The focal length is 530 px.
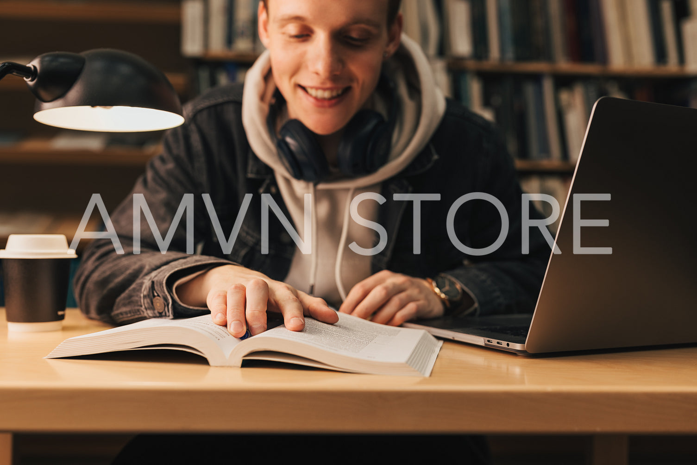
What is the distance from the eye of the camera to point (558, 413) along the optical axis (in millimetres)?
436

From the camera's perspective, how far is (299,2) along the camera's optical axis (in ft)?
3.03

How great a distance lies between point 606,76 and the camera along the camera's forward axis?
2248 millimetres

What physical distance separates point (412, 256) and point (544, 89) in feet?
4.33

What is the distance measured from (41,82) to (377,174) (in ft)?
2.27

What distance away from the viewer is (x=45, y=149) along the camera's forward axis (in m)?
2.08

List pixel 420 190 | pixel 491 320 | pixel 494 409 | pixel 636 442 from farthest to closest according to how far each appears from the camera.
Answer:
pixel 636 442, pixel 420 190, pixel 491 320, pixel 494 409

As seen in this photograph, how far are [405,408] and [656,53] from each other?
2344 mm

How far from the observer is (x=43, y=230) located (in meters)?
2.16

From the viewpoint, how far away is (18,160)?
2152mm

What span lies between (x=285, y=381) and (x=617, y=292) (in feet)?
1.22

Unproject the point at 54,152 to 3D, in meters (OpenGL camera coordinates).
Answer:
(-1.15, 0.31, -2.07)

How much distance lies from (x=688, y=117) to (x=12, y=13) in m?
2.41

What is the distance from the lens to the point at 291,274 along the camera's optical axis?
1177 mm

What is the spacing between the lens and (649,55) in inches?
86.4

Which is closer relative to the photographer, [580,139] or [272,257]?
[272,257]

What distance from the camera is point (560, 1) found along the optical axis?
2.16 metres

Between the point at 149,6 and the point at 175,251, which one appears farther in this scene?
the point at 149,6

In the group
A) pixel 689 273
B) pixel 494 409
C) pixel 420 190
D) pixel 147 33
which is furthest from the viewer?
pixel 147 33

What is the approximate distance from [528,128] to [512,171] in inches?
38.8

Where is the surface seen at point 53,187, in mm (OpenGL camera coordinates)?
(-1326, 201, -2379)

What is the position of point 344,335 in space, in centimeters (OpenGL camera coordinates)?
(0, -12, -60)

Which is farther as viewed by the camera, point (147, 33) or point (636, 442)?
point (147, 33)
